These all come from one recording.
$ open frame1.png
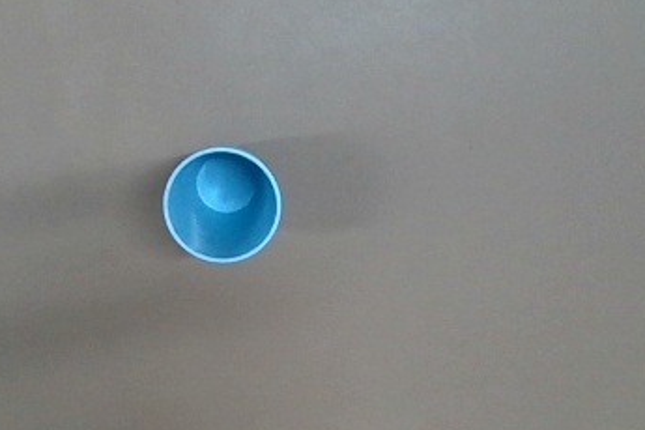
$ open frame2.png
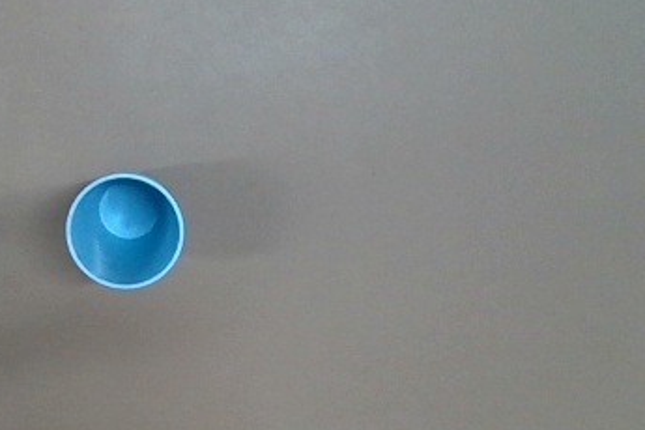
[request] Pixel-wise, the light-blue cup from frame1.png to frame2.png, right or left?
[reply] left
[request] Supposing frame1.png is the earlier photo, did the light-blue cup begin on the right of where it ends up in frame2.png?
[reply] yes
